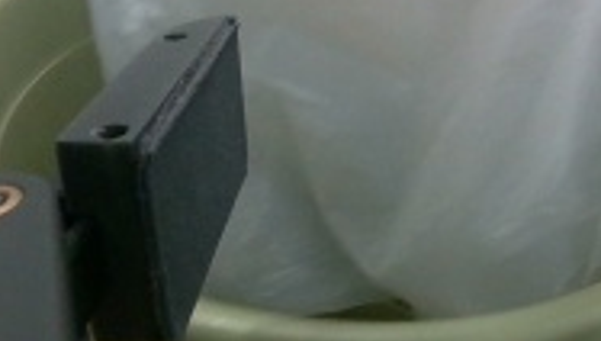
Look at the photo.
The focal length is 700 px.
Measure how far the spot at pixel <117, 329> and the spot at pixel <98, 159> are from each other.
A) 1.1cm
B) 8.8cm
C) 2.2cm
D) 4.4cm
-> C
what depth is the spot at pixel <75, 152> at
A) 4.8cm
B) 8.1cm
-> B
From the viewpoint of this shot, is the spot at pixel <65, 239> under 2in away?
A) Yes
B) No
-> B
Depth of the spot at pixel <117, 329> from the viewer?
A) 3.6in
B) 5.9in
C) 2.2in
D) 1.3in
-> A
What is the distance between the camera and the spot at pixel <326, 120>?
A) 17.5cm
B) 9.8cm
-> A
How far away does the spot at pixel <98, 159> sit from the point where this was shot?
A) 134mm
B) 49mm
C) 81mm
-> C
